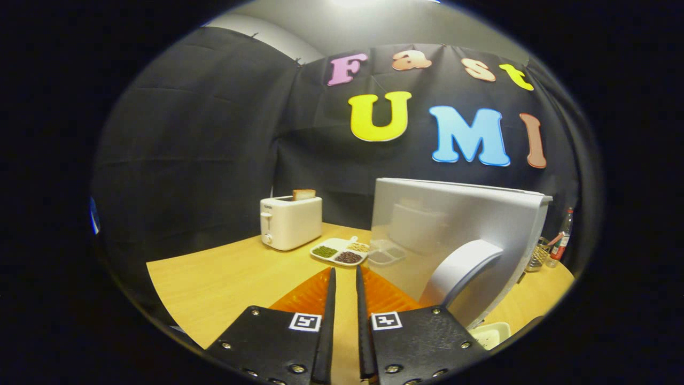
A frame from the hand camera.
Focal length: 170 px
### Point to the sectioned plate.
[340, 251]

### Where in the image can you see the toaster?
[290, 222]

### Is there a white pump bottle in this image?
No

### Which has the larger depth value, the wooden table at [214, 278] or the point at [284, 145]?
Of the wooden table at [214, 278] and the point at [284, 145], the camera is farther from the point at [284, 145].

